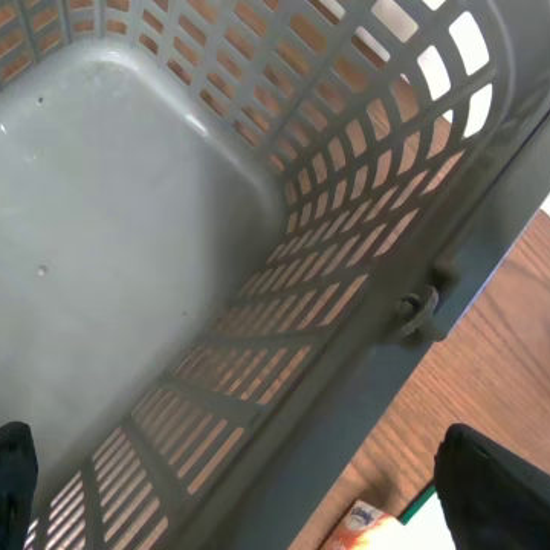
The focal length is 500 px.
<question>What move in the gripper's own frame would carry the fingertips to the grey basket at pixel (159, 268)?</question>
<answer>left: 0.056 m, down: 0.091 m and forward: 0.275 m</answer>
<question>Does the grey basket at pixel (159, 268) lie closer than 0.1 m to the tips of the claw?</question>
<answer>no</answer>
